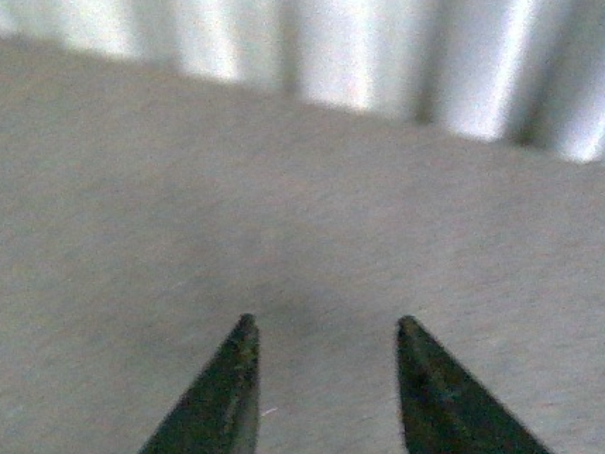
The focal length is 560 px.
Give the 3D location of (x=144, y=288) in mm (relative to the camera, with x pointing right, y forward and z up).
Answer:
(-117, 413, -45)

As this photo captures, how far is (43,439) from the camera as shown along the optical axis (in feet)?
1.117

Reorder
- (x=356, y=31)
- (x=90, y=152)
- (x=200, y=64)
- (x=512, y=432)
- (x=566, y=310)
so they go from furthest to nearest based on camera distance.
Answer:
(x=200, y=64) → (x=90, y=152) → (x=356, y=31) → (x=566, y=310) → (x=512, y=432)

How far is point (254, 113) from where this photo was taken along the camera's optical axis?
551 millimetres

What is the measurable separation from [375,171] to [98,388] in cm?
28.4

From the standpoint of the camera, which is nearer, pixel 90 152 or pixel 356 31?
pixel 356 31

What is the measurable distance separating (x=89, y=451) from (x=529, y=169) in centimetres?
40.8

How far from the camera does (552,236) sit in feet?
1.466

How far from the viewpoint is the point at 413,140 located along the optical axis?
52.3 cm

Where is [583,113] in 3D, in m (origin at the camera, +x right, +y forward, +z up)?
(0.233, 0.468, 0.094)

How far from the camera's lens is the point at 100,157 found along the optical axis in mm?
508

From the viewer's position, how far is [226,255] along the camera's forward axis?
1.422 ft

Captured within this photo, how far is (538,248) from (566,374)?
0.105 metres

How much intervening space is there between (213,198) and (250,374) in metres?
0.401

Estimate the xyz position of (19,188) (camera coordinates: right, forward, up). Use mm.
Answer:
(-248, 481, 34)

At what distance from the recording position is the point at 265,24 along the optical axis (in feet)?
1.750

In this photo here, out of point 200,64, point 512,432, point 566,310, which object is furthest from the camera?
point 200,64

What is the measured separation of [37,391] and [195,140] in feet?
0.851

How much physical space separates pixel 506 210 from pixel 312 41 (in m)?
0.227

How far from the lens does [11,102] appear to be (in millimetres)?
562

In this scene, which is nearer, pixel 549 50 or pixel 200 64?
pixel 549 50

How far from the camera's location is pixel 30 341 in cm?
38.3

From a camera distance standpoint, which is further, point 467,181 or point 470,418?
point 467,181
